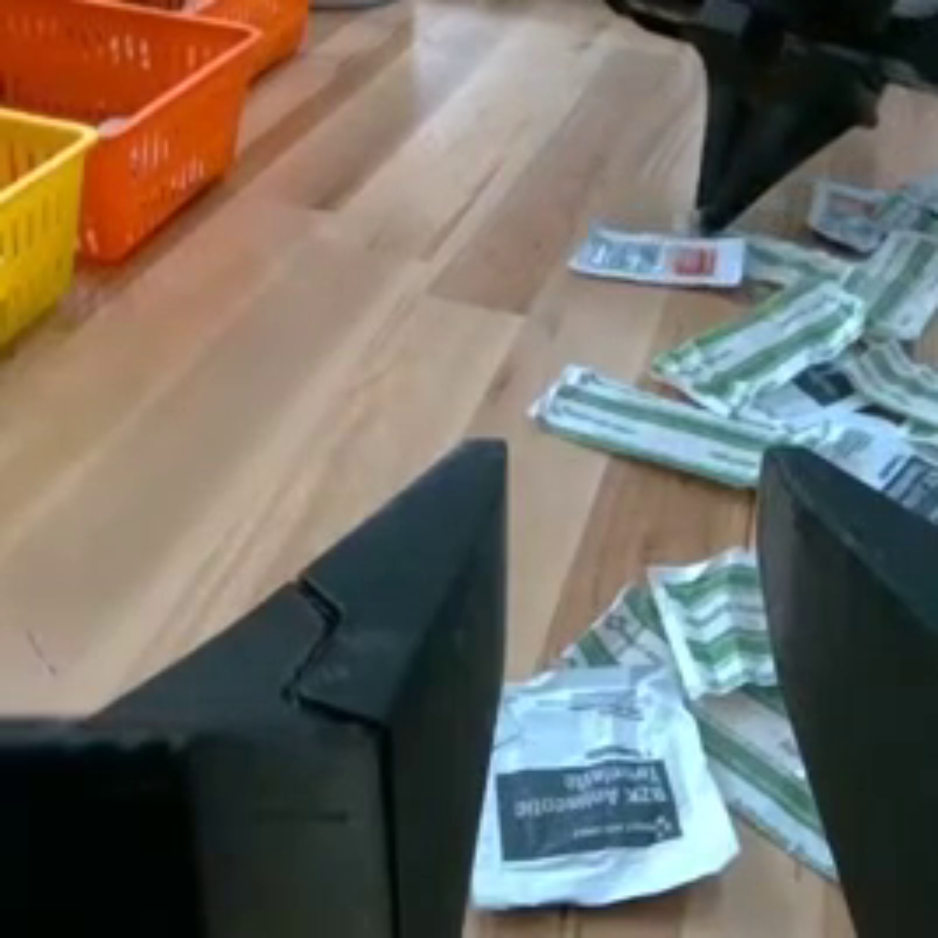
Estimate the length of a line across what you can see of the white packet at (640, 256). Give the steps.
Physical span ≈ 6.5 cm
Edges: (576, 252), (744, 265)
Span in the image = √((744 − 576)² + (265 − 252)²) = 169 px
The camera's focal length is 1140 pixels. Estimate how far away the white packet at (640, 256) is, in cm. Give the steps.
Depth = focal length × physical span ÷ span in the image = 1140 × 6.5 ÷ 169 = 43.8 cm
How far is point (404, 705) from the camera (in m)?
0.061
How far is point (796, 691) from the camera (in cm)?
9.4
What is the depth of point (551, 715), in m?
0.253
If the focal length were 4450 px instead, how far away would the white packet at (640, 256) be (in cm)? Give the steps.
Depth = focal length × physical span ÷ span in the image = 4450 × 6.5 ÷ 169 = 171.2 cm
